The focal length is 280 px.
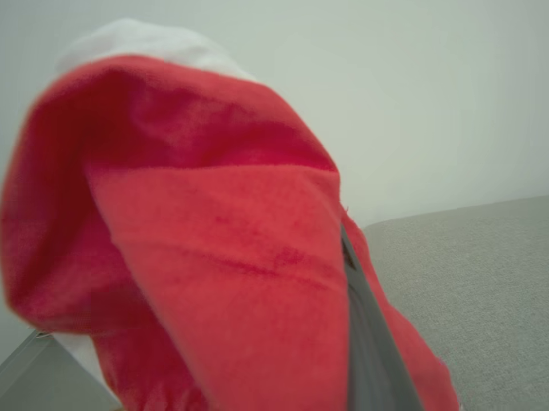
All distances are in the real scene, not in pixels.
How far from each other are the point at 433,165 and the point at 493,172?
0.153 m

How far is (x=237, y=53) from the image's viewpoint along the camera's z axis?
56.8cm

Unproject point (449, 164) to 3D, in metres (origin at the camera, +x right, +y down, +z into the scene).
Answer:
(0.415, -0.097, 0.623)

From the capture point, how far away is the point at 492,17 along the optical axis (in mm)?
493

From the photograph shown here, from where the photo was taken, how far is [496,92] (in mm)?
545

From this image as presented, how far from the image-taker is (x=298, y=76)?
1.896 ft

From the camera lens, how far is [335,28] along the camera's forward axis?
535 mm

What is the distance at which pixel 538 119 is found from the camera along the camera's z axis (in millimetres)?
555

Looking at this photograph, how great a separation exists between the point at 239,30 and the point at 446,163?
1.751ft

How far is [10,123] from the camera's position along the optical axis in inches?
25.55

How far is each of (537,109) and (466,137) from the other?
16.4cm

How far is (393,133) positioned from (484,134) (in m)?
0.210

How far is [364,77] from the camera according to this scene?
565 mm

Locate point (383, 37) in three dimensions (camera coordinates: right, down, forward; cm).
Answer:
(21.4, -33.3, 53.1)

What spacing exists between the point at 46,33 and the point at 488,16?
0.860 metres

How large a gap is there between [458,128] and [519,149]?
165mm

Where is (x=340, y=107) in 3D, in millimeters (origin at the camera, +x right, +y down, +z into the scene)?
(143, -212, 596)

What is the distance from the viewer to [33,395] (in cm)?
66.1
